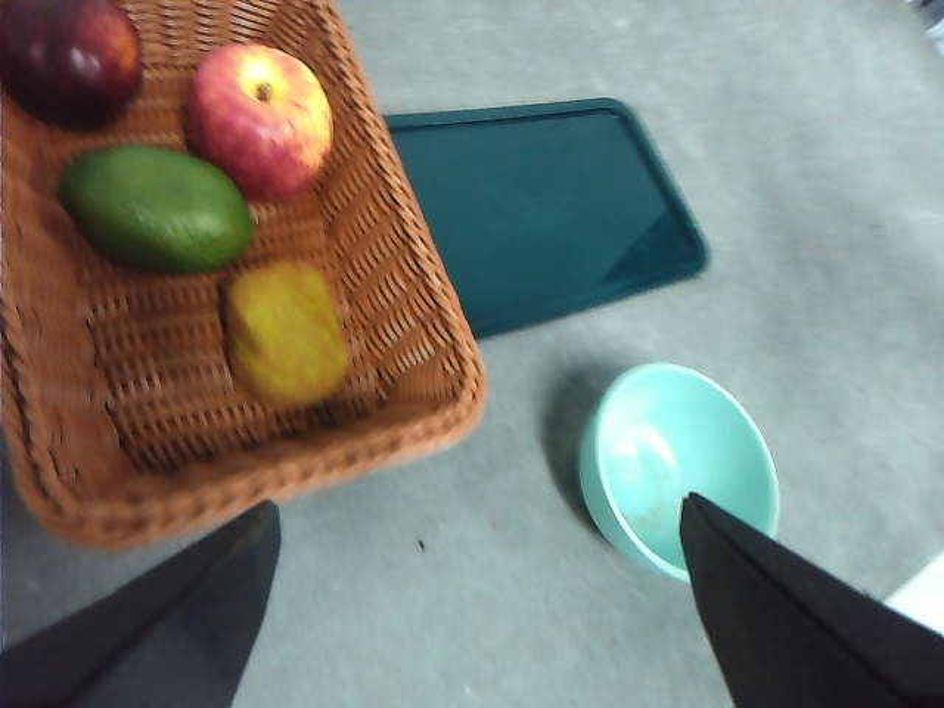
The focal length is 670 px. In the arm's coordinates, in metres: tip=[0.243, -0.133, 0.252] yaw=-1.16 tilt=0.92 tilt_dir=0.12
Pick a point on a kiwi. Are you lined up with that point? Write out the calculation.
Kiwi: pixel (283, 332)
Where the gripper would land if lowered straight down: (307, 646)
Error right in the picture: about -0.036 m
Error up in the picture: about 0.126 m
Picture right, in the arm's axes = (cos(yaw), sin(yaw)) = (cos(-1.16), sin(-1.16)) = (0.399, -0.917)
Picture up, in the arm's axes = (-sin(yaw), cos(yaw)) = (0.917, 0.399)
Move = error right * picture right + error up * picture up = -0.036 * (0.399, -0.917) + 0.126 * (0.917, 0.399) = (0.101, 0.083) m
Goal = tip + move = (0.243, -0.133) + (0.101, 0.083) = (0.344, -0.050) m
Distance to move = sqrt(0.101^2 + 0.083^2) = 0.131 m
Lined up (within 0.02 m)? 0.131 >= 0.02, so no
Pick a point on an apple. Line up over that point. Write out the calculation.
Apple: pixel (261, 117)
Where the gripper would land if lowered straight down: (307, 646)
Error right in the picture: about -0.063 m
Error up in the picture: about 0.224 m
Picture right, in the arm's axes = (cos(yaw), sin(yaw)) = (cos(-1.16), sin(-1.16)) = (0.399, -0.917)
Picture up, in the arm's axes = (-sin(yaw), cos(yaw)) = (0.917, 0.399)
Move = error right * picture right + error up * picture up = -0.063 * (0.399, -0.917) + 0.224 * (0.917, 0.399) = (0.180, 0.147) m
Goal = tip + move = (0.243, -0.133) + (0.180, 0.147) = (0.423, 0.014) m
Distance to move = sqrt(0.180^2 + 0.147^2) = 0.232 m
Lined up before moving (within 0.02 m)? 0.232 >= 0.02, so no
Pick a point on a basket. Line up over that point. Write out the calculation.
Basket: pixel (429, 282)
Where the gripper would land if lowered straight down: (307, 646)
Error right in the picture: about 0.030 m
Error up in the picture: about 0.165 m
Picture right, in the arm's axes = (cos(yaw), sin(yaw)) = (cos(-1.16), sin(-1.16)) = (0.399, -0.917)
Picture up, in the arm's axes = (-sin(yaw), cos(yaw)) = (0.917, 0.399)
Move = error right * picture right + error up * picture up = 0.030 * (0.399, -0.917) + 0.165 * (0.917, 0.399) = (0.163, 0.038) m
Goal = tip + move = (0.243, -0.133) + (0.163, 0.038) = (0.406, -0.095) m
Distance to move = sqrt(0.163^2 + 0.038^2) = 0.167 m
Lined up before moving (within 0.02 m)? 0.167 >= 0.02, so no
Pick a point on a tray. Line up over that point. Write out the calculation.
Tray: pixel (546, 207)
Where the gripper would land if lowered straight down: (307, 646)
Error right in the picture: about 0.127 m
Error up in the picture: about 0.289 m
Picture right, in the arm's axes = (cos(yaw), sin(yaw)) = (cos(-1.16), sin(-1.16)) = (0.399, -0.917)
Picture up, in the arm's axes = (-sin(yaw), cos(yaw)) = (0.917, 0.399)
Move = error right * picture right + error up * picture up = 0.127 * (0.399, -0.917) + 0.289 * (0.917, 0.399) = (0.316, -0.001) m
Goal = tip + move = (0.243, -0.133) + (0.316, -0.001) = (0.559, -0.134) m
Distance to move = sqrt(0.316^2 + (-0.001)^2) = 0.316 m
Lined up before moving (within 0.02 m)? 0.316 >= 0.02, so no
